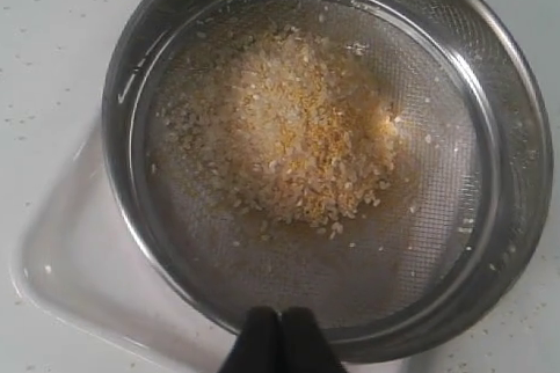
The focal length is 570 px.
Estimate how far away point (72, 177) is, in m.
0.280
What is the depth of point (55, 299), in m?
0.266
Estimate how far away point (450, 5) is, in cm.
30.3
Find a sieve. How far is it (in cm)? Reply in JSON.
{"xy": [413, 272], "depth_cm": 29.8}
